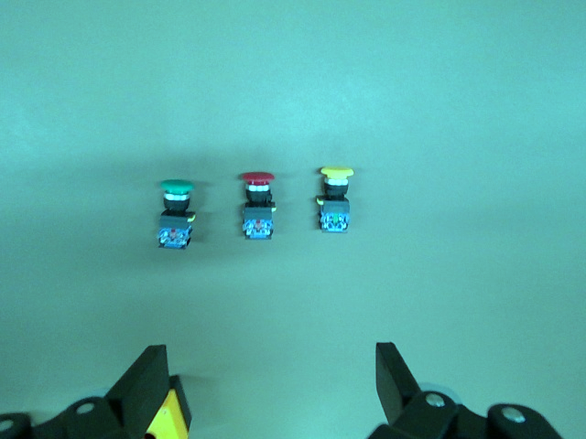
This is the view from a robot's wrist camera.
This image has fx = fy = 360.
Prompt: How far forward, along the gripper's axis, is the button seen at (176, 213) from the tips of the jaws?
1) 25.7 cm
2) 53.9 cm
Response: 1

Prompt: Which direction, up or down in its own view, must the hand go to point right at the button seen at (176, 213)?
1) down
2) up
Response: 2

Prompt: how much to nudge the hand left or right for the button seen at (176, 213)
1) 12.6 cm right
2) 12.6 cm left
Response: 2

